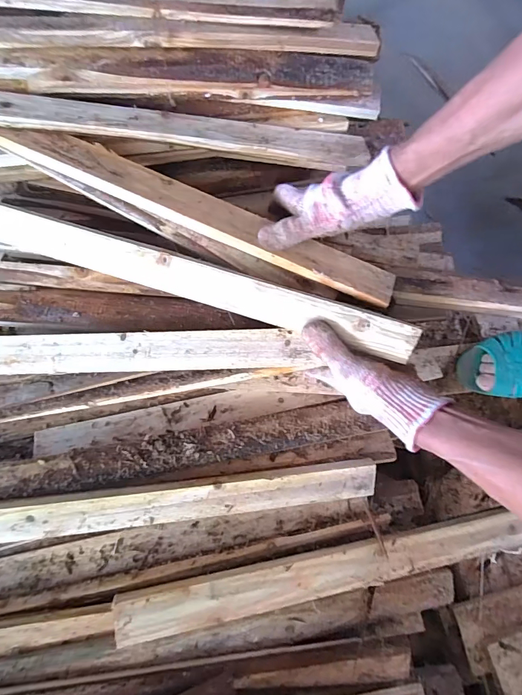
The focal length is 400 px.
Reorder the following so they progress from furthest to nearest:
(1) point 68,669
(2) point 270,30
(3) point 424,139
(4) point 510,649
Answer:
(4) point 510,649, (2) point 270,30, (1) point 68,669, (3) point 424,139

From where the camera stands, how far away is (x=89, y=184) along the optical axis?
1.336ft

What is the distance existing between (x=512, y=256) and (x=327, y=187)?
3.498 ft

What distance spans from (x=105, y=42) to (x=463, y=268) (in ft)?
3.666

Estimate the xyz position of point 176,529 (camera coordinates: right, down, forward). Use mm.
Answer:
(-93, 200, 449)

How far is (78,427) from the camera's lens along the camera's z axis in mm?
467

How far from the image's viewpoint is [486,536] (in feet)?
1.600

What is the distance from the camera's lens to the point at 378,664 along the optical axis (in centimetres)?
43.1

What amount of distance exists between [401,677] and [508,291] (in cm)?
41.6

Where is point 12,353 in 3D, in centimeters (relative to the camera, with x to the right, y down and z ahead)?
(-26.2, 0.5, 41.7)

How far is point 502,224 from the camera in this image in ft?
3.975

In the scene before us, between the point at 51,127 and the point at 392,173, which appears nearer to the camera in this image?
the point at 392,173

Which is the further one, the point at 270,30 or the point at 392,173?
the point at 270,30

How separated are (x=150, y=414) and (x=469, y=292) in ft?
1.255

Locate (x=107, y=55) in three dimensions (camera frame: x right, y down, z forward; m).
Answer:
(-0.168, -0.319, 0.417)

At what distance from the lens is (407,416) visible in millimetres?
363

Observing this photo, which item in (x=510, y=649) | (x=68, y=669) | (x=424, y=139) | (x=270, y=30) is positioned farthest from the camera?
(x=510, y=649)

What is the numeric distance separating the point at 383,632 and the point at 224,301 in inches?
16.18

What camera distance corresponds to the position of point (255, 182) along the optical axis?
1.733 ft

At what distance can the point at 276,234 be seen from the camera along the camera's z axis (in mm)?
384

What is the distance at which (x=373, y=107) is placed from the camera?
1.549 feet

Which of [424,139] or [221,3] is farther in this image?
[221,3]

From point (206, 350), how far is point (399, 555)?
1.024 feet
